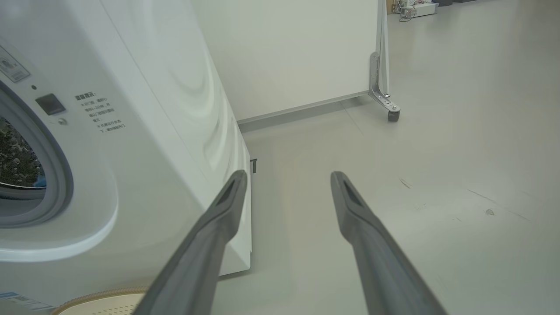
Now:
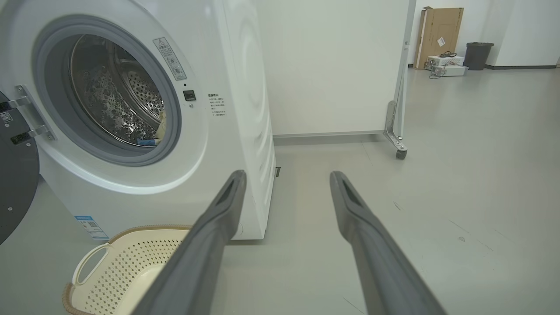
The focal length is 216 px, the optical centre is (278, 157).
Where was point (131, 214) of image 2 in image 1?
[61, 281]
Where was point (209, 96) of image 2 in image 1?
[79, 99]
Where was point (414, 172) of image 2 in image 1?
[413, 134]
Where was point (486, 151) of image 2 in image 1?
[483, 94]
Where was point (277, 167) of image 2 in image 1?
[252, 160]
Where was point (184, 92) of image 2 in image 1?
[39, 100]
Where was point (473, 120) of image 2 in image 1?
[458, 61]
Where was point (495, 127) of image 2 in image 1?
[484, 65]
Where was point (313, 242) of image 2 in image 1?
[314, 254]
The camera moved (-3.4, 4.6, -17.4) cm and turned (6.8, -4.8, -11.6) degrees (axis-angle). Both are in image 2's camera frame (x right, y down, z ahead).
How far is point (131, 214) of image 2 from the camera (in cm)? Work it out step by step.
In image 1: (61, 281)
Lens distortion: too large to triangulate
Estimated depth ≈ 57.6 cm
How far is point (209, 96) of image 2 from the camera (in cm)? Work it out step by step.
In image 1: (79, 99)
Lens distortion: too large to triangulate
Estimated depth ≈ 39.5 cm
